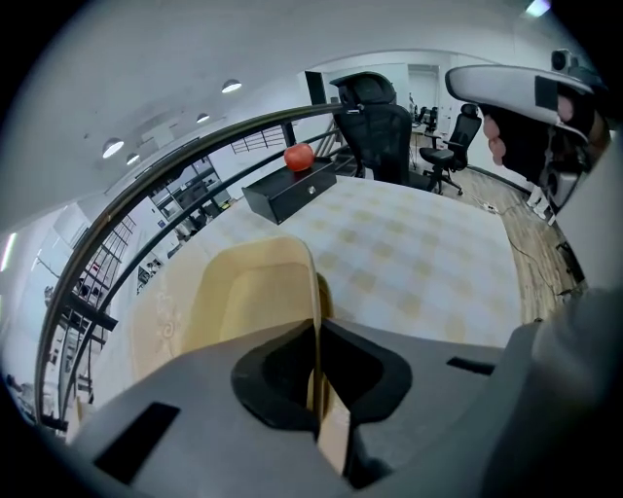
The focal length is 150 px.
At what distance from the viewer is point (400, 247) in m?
0.236

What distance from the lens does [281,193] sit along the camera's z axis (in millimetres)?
316

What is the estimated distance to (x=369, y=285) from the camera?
8.07 inches

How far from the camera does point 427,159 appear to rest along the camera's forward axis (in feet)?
4.522

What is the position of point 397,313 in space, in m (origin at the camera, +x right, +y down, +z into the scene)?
(0.111, 0.089, 0.169)

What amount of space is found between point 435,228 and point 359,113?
0.654 m

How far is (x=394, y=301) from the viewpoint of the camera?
0.594 feet

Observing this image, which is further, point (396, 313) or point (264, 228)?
point (264, 228)

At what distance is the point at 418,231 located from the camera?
0.251 meters

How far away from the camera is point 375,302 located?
187mm

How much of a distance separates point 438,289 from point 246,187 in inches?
18.84

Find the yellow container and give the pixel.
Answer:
[256,291]

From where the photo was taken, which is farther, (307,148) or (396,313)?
(307,148)

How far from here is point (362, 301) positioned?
19.2 centimetres

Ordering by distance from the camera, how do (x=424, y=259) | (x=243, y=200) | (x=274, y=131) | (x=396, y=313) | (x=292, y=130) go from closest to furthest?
(x=396, y=313) < (x=424, y=259) < (x=243, y=200) < (x=292, y=130) < (x=274, y=131)

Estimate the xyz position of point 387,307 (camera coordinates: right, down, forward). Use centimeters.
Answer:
(10.0, 8.3, 17.7)

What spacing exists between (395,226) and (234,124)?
78.3 centimetres

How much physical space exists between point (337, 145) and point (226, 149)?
536.5 cm
